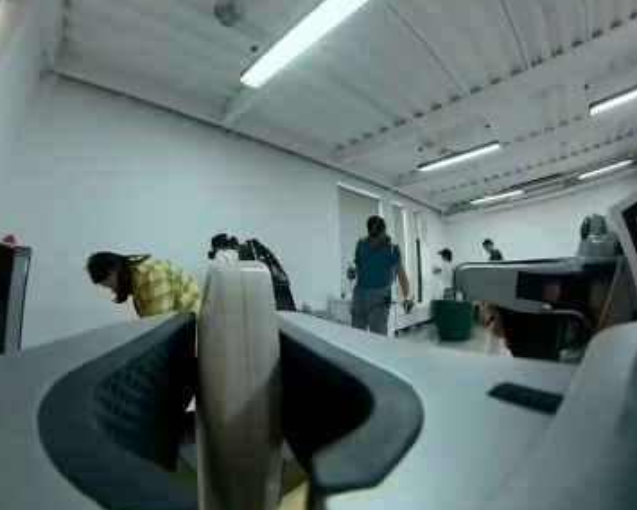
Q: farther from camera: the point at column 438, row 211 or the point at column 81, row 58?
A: point at column 438, row 211
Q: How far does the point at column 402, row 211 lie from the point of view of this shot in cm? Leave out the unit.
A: 614
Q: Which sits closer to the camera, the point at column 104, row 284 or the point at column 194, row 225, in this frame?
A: point at column 104, row 284
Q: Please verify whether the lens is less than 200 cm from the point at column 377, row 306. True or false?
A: False.
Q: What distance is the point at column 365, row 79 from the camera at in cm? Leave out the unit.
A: 257
